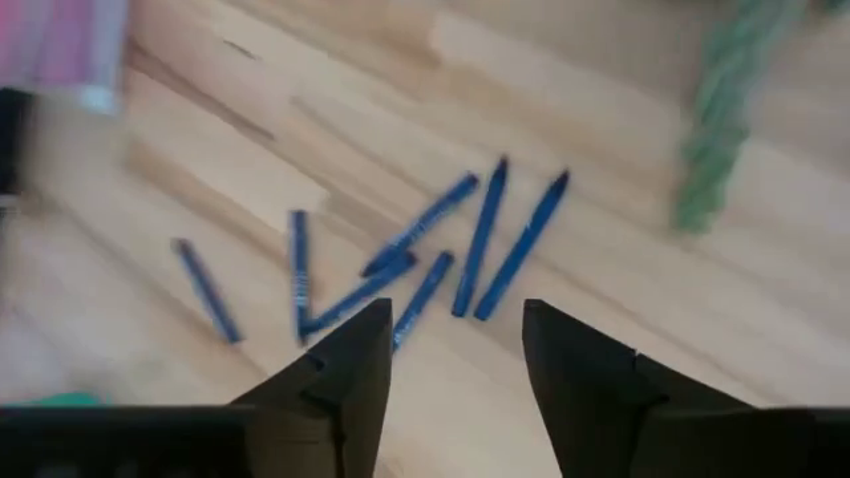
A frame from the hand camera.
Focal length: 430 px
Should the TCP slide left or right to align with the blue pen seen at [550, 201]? right
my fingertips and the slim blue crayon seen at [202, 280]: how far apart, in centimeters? 25.7 centimeters
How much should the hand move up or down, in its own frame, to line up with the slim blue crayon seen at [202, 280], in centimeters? 7.8 centimeters down
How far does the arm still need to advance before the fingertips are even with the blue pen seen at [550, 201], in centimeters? 11.3 centimeters
